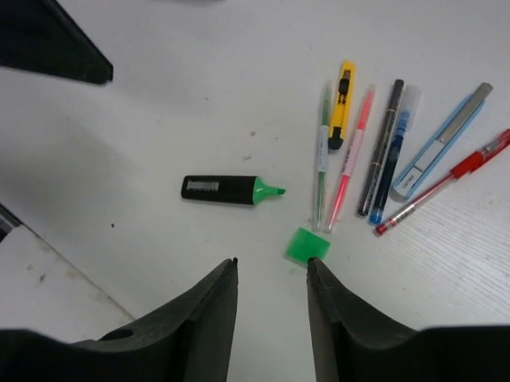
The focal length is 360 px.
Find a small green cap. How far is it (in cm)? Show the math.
Location: (306, 246)
Edge pixels: (291, 241), (324, 257)
Span in pixels = sqrt((324 - 291)^2 + (257 - 241)^2) = 37 px
Real span: about 3.2 cm
Depth = focal length * real span / span in pixels = 360 * 3.2 / 37 = 31.1 cm
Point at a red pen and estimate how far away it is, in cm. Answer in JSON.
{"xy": [485, 153], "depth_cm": 30.9}
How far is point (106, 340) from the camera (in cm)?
6.9
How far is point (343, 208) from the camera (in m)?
0.320
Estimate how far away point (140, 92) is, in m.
0.394
